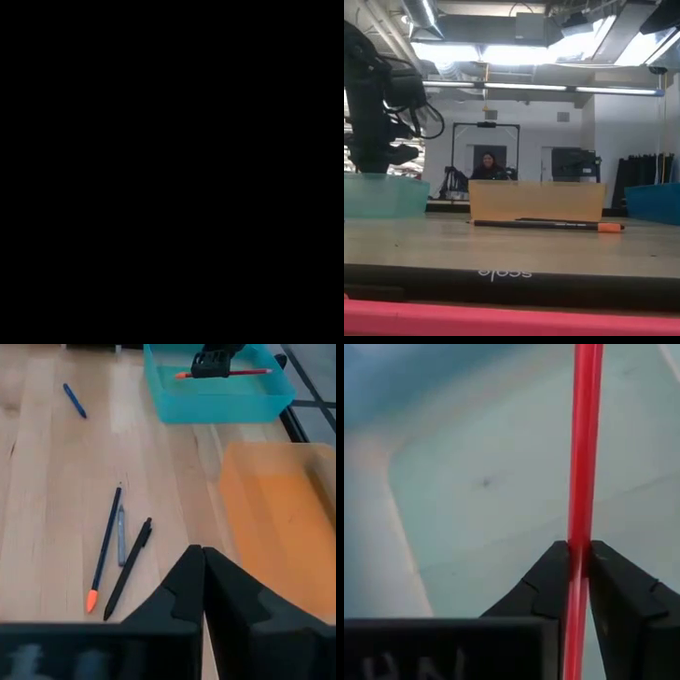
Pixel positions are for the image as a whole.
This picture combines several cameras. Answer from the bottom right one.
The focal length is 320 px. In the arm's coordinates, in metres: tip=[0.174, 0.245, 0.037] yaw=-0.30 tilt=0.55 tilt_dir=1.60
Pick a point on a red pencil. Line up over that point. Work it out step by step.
Red pencil: at (585, 444)
Spot straight below the gripper: (589, 561)
Error right in the picture ≈ 0.005 m
Error up in the picture ≈ 0.035 m
Picture right, in the arm's axes = (cos(yaw), sin(yaw)) = (cos(-0.30), sin(-0.30)) = (0.955, -0.296)
Picture up, in the arm's axes = (-sin(yaw), cos(yaw)) = (0.296, 0.955)
Move = error right × picture right + error up × picture up = 0.005 × (0.955, -0.296) + 0.035 × (0.296, 0.955) = (0.015, 0.032) m
New position = tip + move = (0.174, 0.245) + (0.015, 0.032) = (0.189, 0.277) m
Distance to move = √(0.015² + 0.032²) = 0.035 m
Lined up before moving (within 0.02 m)? 0.035 ≥ 0.02, so no
